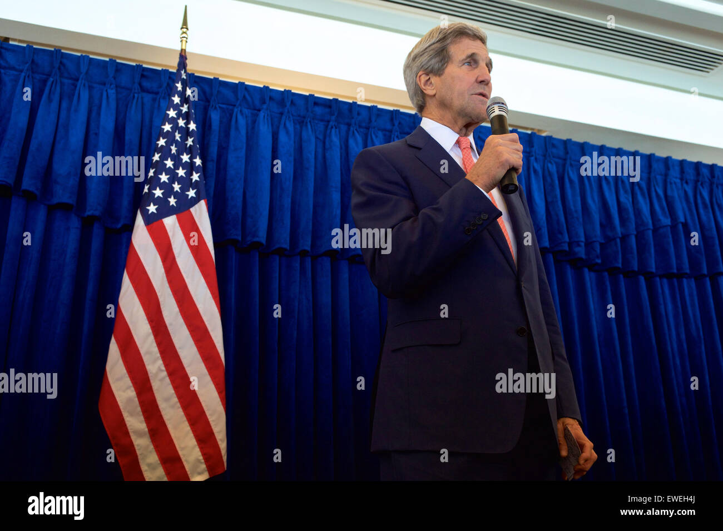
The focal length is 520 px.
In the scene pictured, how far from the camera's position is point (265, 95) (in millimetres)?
3109

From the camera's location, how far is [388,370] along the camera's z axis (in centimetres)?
128

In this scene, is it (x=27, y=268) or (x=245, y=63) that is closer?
(x=27, y=268)

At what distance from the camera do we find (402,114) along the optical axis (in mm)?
3430

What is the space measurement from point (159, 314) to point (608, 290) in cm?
296

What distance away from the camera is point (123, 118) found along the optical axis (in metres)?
2.84

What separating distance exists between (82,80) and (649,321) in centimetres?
388

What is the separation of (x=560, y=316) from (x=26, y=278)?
3.07 m

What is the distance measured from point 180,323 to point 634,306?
312 centimetres

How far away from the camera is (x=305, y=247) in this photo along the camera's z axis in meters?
2.88

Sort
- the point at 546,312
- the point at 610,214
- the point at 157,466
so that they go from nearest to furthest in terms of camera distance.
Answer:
the point at 546,312, the point at 157,466, the point at 610,214

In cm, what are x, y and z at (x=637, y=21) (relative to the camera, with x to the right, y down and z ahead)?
(173, -153, 324)

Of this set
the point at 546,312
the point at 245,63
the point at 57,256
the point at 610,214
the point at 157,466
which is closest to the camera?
the point at 546,312

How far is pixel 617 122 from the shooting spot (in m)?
3.89

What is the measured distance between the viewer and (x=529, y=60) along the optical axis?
12.2 ft

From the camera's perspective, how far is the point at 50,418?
232 cm

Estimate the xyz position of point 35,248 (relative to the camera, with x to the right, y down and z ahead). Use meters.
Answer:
(-1.55, -0.08, 2.47)

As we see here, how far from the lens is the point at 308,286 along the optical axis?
291cm

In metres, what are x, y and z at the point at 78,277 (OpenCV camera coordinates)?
(-1.41, 0.06, 2.58)

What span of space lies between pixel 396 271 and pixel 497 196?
1.68ft

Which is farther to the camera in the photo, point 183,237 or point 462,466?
point 183,237

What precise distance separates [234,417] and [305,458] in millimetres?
417

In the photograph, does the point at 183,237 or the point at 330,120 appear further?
the point at 330,120
